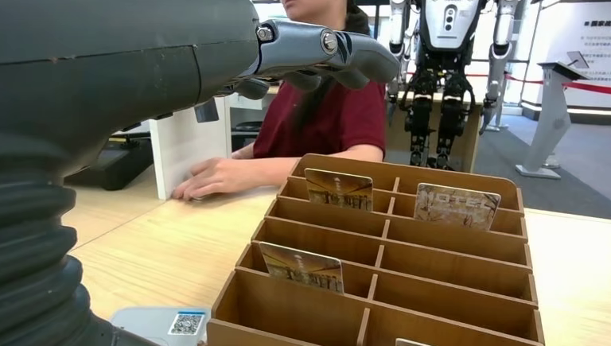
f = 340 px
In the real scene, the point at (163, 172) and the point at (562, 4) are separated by 572 cm, point to point.
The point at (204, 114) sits 53 cm from the camera.
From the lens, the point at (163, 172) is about 55 cm away.
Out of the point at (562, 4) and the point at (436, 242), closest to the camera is the point at (436, 242).
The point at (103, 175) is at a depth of 58 cm.
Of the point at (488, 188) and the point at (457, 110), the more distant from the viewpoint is the point at (457, 110).
